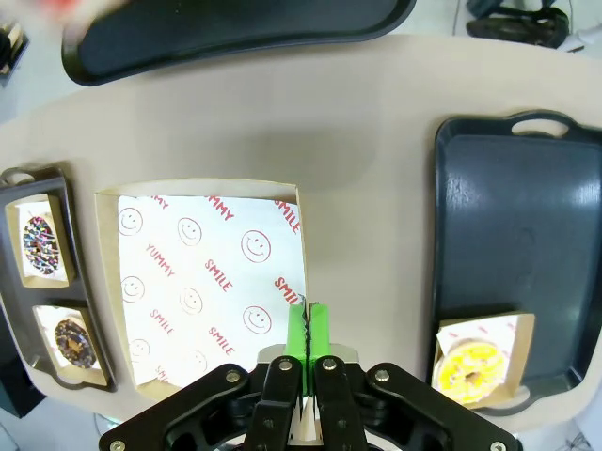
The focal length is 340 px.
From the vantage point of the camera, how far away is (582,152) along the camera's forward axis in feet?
1.06

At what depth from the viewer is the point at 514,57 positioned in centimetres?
31.4

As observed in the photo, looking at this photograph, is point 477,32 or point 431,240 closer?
point 431,240

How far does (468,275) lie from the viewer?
0.38 metres

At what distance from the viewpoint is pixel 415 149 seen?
0.36 metres

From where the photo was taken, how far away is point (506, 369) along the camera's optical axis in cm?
37.2

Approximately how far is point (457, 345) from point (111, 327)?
1.665ft

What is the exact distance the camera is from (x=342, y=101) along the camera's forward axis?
35.7 cm

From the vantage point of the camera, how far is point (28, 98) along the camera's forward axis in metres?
1.23

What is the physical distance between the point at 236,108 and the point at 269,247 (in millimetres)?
268

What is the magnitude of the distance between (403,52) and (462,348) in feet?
1.16

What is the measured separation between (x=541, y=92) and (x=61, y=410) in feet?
8.68

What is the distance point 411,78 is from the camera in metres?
0.34

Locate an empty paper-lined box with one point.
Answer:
(202, 277)

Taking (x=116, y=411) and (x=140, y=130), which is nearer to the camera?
(x=140, y=130)

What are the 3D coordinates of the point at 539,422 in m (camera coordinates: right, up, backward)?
(0.414, -0.329, -0.425)

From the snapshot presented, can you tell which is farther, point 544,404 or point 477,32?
point 477,32

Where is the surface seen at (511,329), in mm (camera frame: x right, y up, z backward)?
(265, -121, -365)
